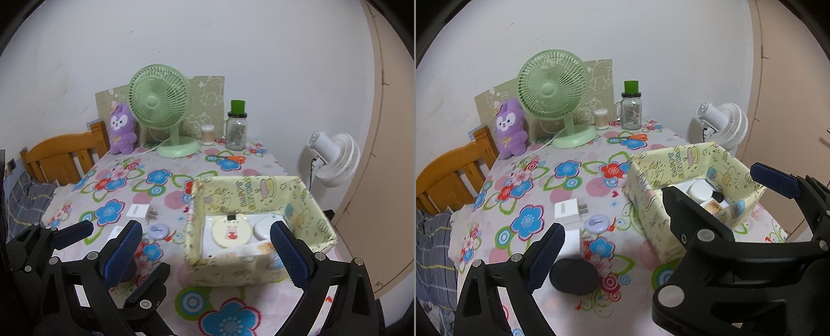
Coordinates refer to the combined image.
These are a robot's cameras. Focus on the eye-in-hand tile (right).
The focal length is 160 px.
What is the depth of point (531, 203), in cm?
31.5
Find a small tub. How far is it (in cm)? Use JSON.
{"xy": [601, 119], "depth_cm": 58.0}
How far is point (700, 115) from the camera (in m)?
0.676
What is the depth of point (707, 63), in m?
0.606
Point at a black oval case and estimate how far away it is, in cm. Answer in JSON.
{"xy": [574, 276], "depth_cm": 18.2}
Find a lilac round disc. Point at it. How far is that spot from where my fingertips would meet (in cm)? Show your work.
Where the fingertips would meet: at (624, 222), depth ≈ 13.1 cm
Lilac round disc: at (596, 223), depth ≈ 26.4 cm
Forward = object depth - fingertip depth = 26.4 - 13.1 = 13.3 cm
Right of the fingertips ≈ -4.7 cm
Down from the fingertips ≈ 3.9 cm
Total distance = sqrt(forward^2 + right^2 + down^2) = sqrt(13.3^2 + (-4.7)^2 + 3.9^2) = 14.6 cm
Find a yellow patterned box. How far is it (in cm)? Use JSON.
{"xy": [696, 165], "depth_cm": 30.7}
